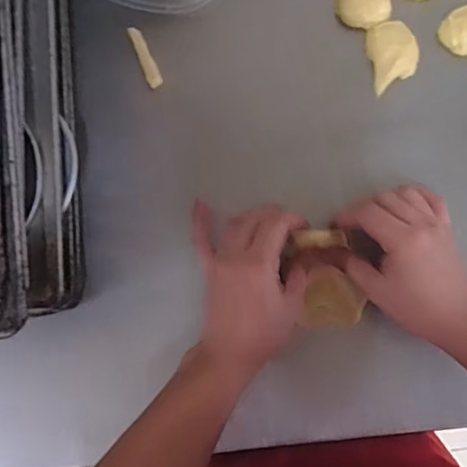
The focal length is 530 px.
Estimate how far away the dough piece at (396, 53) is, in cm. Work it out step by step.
Edge pixels: (380, 23), (380, 96)
Real size: about 7.2 cm
Size in pixels = 96 - 23 = 73 px
Distance = focal length * real size / size in pixels = 530 * 7.2 / 73 = 52.3 cm
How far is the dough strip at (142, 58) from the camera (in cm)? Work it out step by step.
Edge pixels: (133, 27), (157, 88)
Real size: about 6.6 cm
Size in pixels = sqrt((157 - 133)^2 + (88 - 27)^2) = 66 px
Distance = focal length * real size / size in pixels = 530 * 6.6 / 66 = 53.0 cm
